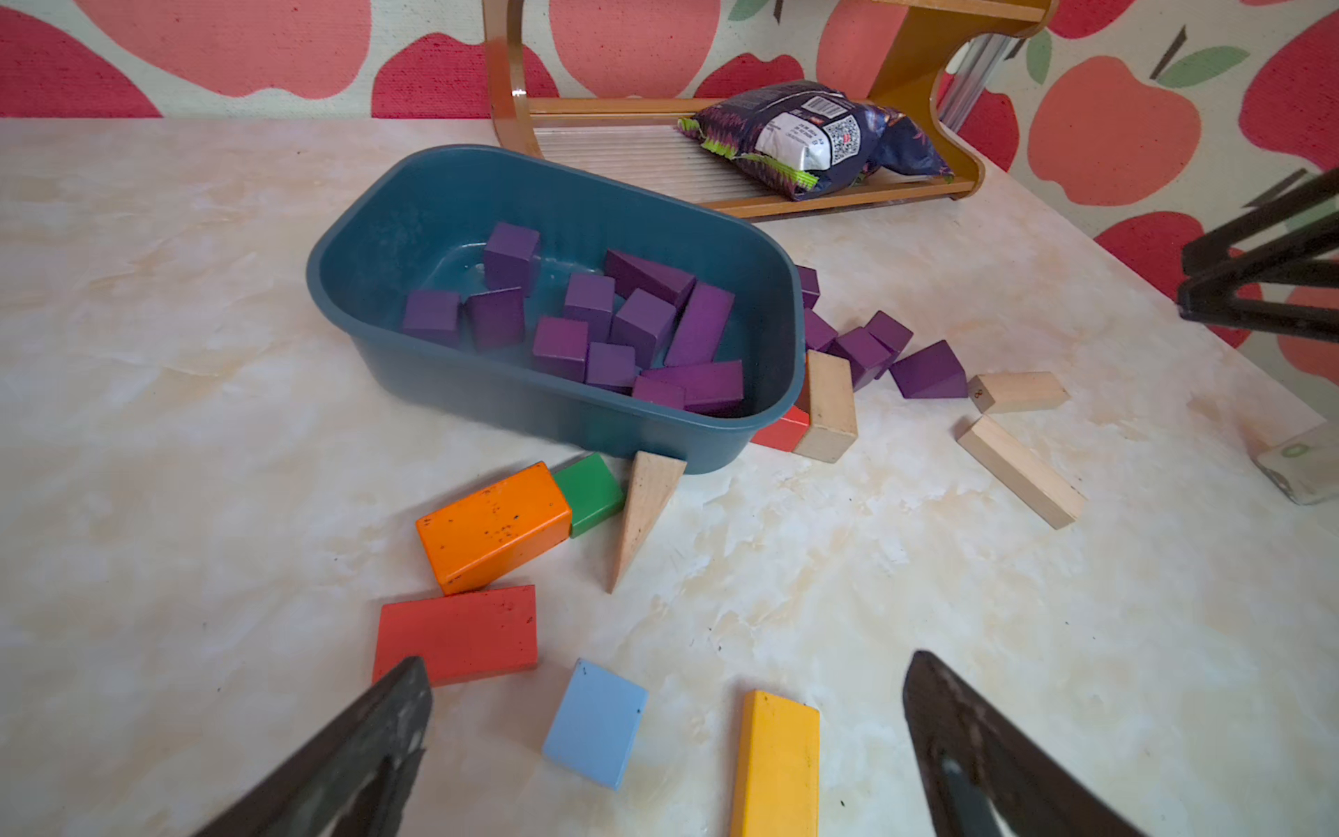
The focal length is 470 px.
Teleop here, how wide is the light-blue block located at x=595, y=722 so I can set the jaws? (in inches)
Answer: 1.1 in
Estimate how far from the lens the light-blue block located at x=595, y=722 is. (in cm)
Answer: 16.7 cm
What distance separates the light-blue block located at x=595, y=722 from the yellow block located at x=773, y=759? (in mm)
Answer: 74 mm
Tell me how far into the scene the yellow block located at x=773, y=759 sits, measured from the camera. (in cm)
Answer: 18.4 cm
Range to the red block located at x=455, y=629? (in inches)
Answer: 7.4 in
